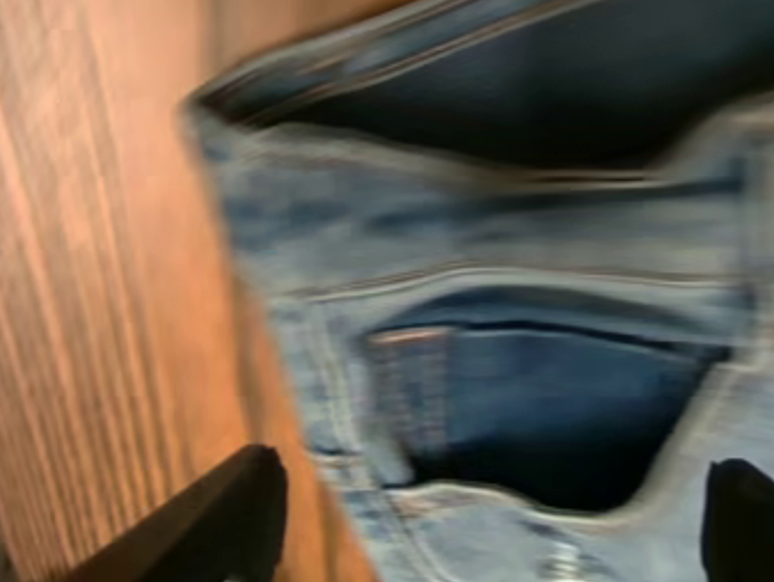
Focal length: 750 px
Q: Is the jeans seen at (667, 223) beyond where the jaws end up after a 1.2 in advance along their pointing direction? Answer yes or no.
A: Yes.
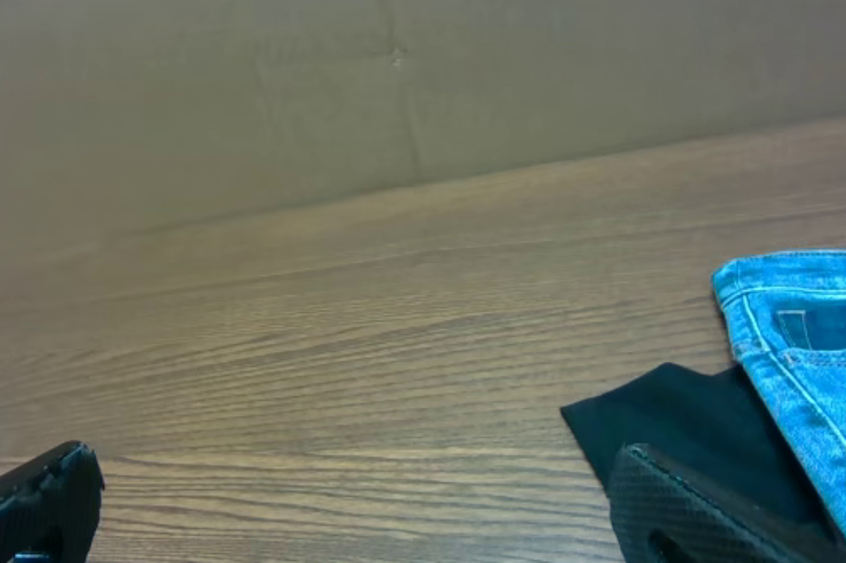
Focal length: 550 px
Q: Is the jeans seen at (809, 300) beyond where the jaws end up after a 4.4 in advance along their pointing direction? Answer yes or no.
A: Yes.
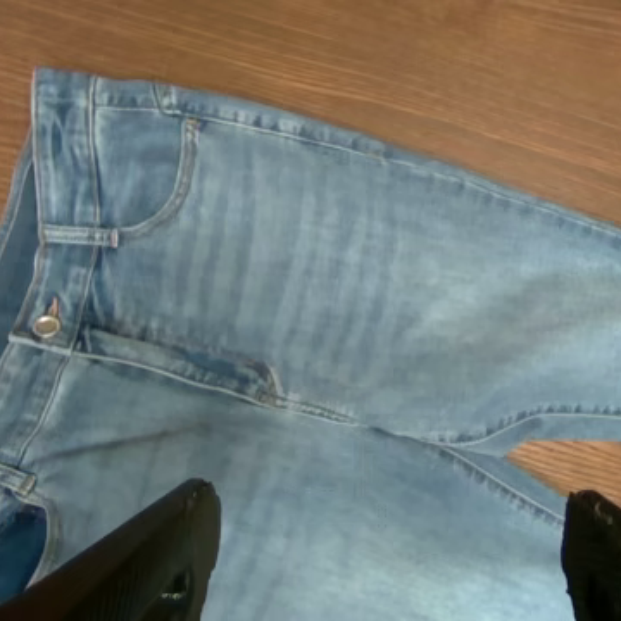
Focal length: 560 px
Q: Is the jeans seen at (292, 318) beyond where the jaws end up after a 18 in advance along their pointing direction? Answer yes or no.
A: No.
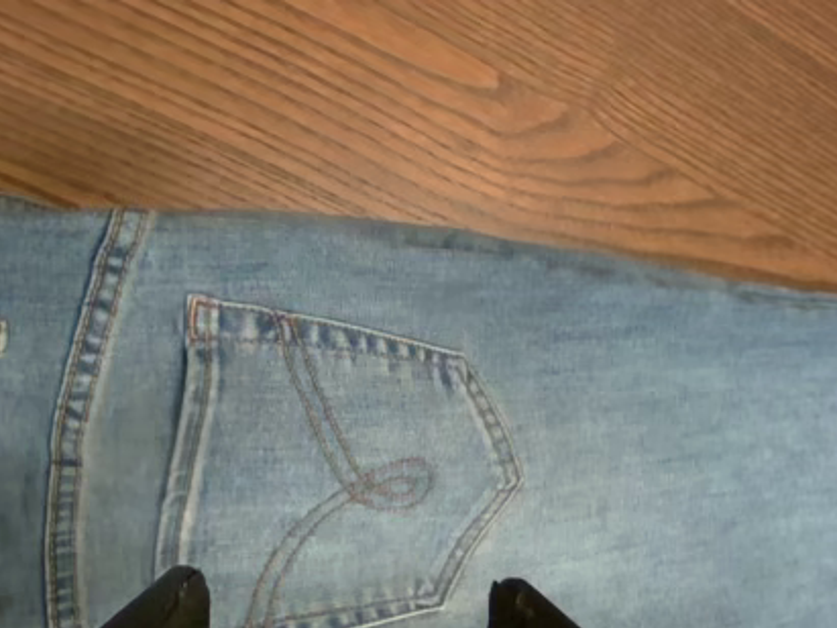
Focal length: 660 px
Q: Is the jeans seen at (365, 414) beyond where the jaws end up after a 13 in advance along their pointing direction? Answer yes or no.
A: No.
